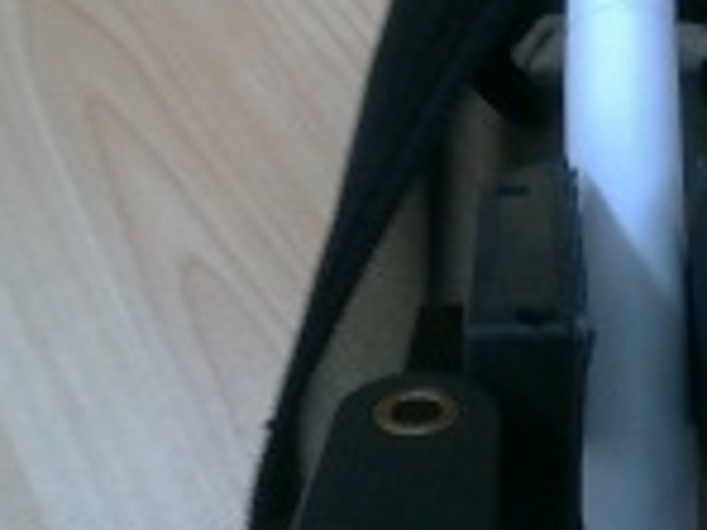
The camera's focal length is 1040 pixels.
i need the depth for the white pen at (623,183)
Use m. Format: JSON -> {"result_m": 0.097}
does the spot at (222,245) sit further than 0.09 metres away from the lens
Format: JSON -> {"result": true}
How much depth separates the spot at (613,279) from the spot at (489,126) (m)? Format: JSON -> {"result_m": 0.116}
How far is the spot at (50,88) from where the picture was taken (m)? Format: JSON -> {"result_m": 0.251}
